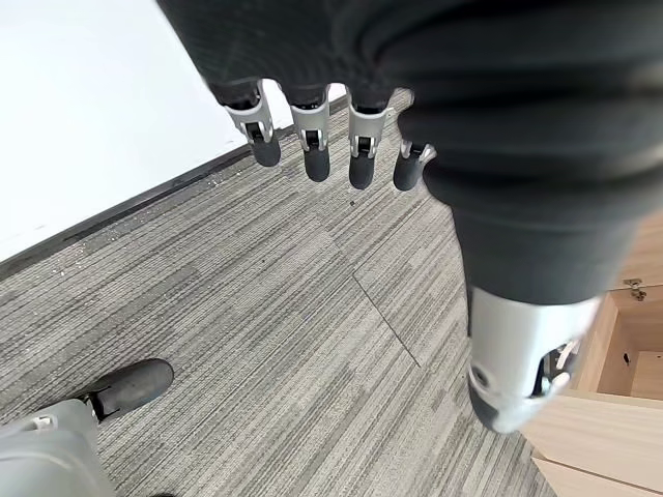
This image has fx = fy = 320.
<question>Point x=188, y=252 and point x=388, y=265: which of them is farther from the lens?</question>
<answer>point x=388, y=265</answer>
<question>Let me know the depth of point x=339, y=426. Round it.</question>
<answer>66 cm</answer>
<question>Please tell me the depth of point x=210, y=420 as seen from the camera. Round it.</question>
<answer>55 cm</answer>
